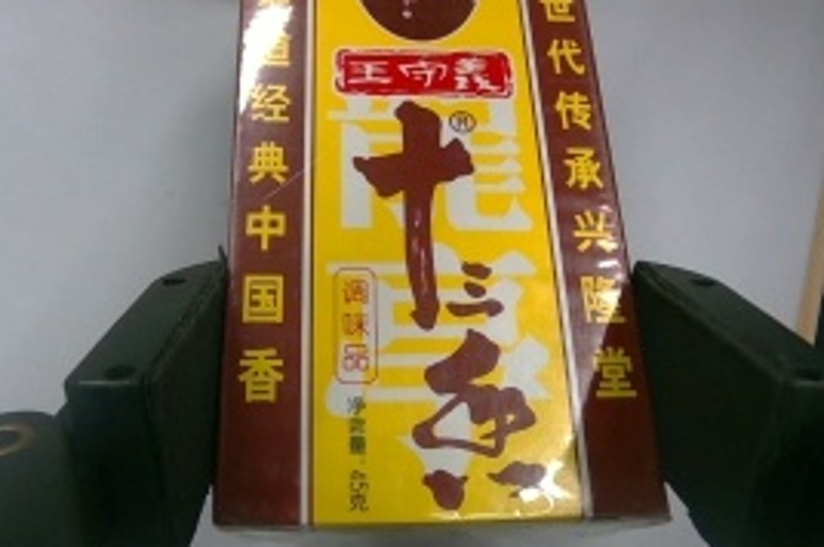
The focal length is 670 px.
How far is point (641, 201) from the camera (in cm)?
17.7
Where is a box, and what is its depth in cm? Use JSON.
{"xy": [435, 394], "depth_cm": 8.1}
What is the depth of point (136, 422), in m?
0.066
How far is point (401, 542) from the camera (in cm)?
13.1
